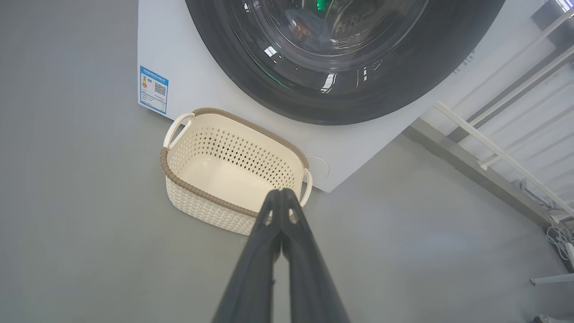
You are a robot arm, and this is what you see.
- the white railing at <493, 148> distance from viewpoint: 124 cm
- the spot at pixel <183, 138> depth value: 42 cm
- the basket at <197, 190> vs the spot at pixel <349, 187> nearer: the basket at <197, 190>
